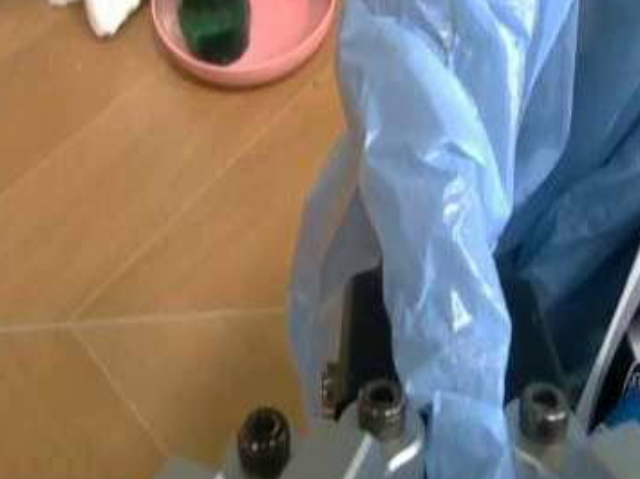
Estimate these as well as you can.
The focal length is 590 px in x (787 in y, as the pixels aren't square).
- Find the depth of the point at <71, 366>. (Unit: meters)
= 0.509
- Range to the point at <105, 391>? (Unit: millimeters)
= 497
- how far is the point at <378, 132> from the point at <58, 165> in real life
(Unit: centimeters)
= 57.0
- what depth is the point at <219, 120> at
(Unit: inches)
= 24.8
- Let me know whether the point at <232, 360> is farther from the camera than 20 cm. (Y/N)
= Y
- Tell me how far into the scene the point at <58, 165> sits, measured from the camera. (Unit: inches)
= 24.0
